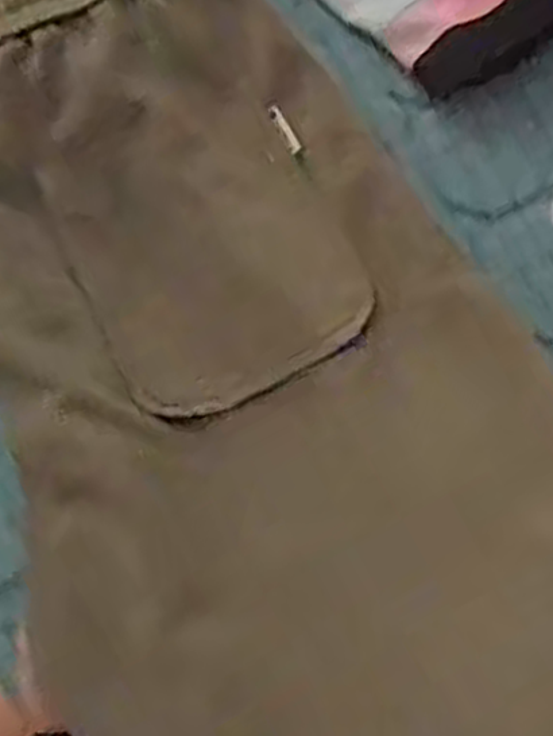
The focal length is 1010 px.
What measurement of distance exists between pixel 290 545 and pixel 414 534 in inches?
2.01

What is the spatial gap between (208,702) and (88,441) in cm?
13.3

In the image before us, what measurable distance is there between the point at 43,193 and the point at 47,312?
6.7 centimetres

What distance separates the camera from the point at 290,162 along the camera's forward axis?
1.656 ft

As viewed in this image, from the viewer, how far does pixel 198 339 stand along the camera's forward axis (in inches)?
18.58

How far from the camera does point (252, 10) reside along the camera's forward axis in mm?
523

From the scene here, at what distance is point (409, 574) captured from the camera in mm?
380

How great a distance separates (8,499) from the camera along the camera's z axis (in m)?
0.469

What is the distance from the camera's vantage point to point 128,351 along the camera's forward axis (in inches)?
18.39

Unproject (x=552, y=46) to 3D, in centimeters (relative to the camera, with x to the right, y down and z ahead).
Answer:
(14.6, -16.6, 54.4)

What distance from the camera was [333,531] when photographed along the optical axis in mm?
403

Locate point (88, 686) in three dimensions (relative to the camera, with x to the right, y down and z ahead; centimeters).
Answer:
(-6.9, 11.7, 36.3)

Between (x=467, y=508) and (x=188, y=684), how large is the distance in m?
0.126

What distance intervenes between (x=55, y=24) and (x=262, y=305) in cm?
18.3

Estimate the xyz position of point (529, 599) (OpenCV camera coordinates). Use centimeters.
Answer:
(9.2, 8.4, 35.3)

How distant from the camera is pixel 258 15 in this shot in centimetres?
52.2

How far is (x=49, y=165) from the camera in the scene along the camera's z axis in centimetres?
51.3

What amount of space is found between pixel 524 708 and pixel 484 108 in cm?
32.2
